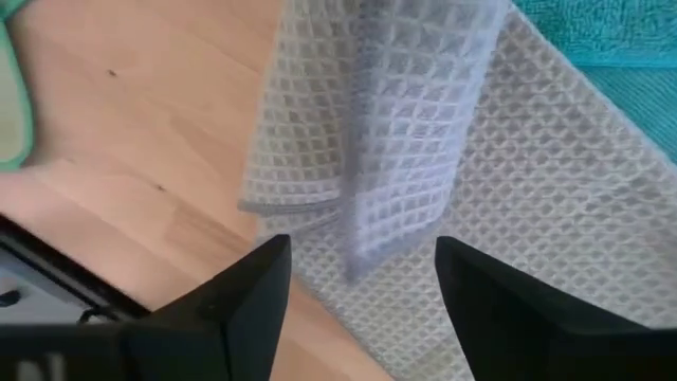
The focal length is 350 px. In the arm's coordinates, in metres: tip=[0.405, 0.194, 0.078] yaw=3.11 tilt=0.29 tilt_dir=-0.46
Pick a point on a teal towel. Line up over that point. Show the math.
Teal towel: at (615, 35)
Going straight down, the gripper lands at: (396, 189)
Offset right in the picture ≈ 0.094 m
Offset up in the picture ≈ 0.075 m
Picture right, in the arm's axes = (cos(yaw), sin(yaw)) = (cos(3.11), sin(3.11)) = (-1.000, 0.032)
Picture up, in the arm's axes = (-sin(yaw), cos(yaw)) = (-0.032, -1.000)
Move = offset right × picture right + offset up × picture up = 0.094 × (-1.000, 0.032) + 0.075 × (-0.032, -1.000) = (-0.096, -0.072) m
New position = tip + move = (0.405, 0.194) + (-0.096, -0.072) = (0.309, 0.122) m
Length of the move = √((-0.096)² + (-0.072)²) = 0.120 m
Lined up before the move (within 0.02 m)? 0.120 ≥ 0.02, so no
